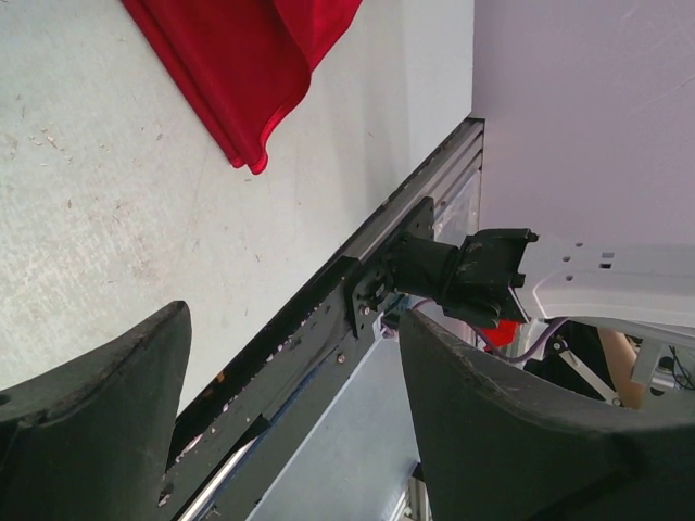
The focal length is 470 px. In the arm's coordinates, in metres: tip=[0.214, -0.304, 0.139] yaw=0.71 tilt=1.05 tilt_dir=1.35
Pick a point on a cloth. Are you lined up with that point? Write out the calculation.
Cloth: pixel (241, 49)
Where the gripper would land, going straight down: (72, 247)
Offset right in the picture ≈ 0.111 m
Offset up in the picture ≈ 0.094 m
Picture right, in the arm's axes = (cos(yaw), sin(yaw)) = (cos(0.71), sin(0.71)) = (0.758, 0.652)
Picture up, in the arm's axes = (-sin(yaw), cos(yaw)) = (-0.652, 0.758)
Move = offset right × picture right + offset up × picture up = 0.111 × (0.758, 0.652) + 0.094 × (-0.652, 0.758) = (0.023, 0.144) m
Goal = tip + move = (0.214, -0.304) + (0.023, 0.144) = (0.237, -0.160) m
Distance to move = √(0.023² + 0.144²) = 0.146 m
Lined up (within 0.02 m)? 0.146 ≥ 0.02, so no
